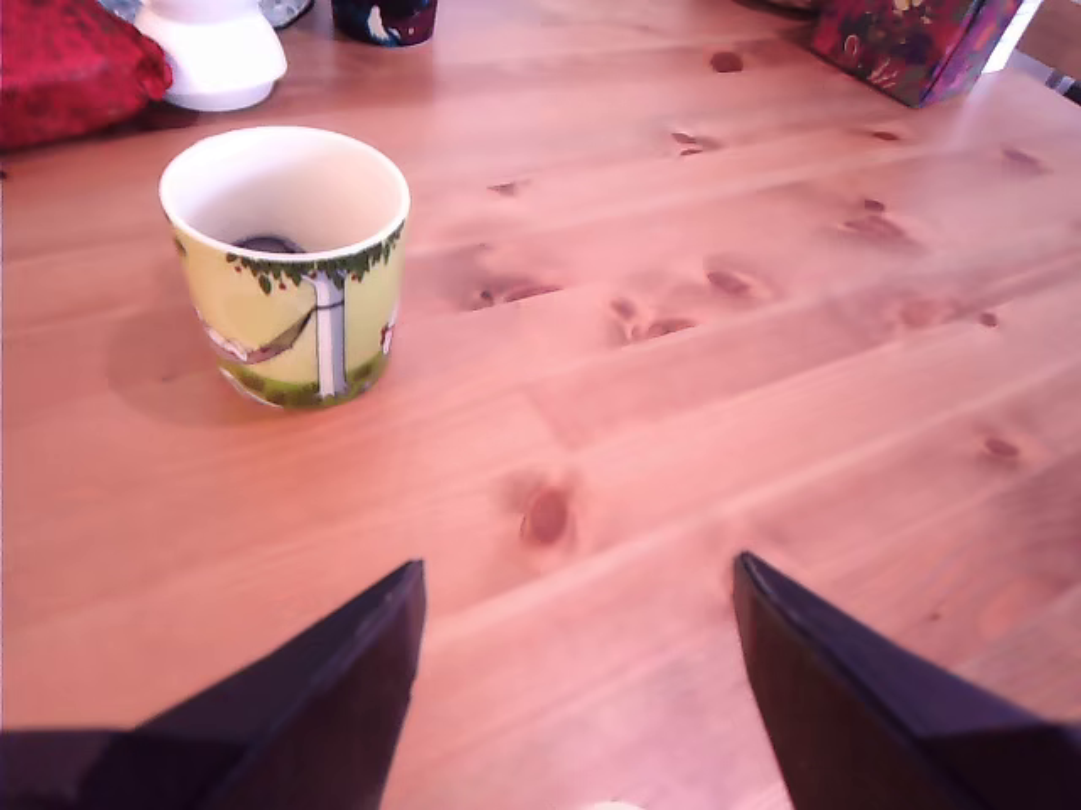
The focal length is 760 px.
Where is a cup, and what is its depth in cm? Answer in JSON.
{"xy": [289, 260], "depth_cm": 24.5}
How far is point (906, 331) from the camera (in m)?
0.410
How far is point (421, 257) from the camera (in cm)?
38.5
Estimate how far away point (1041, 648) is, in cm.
28.9
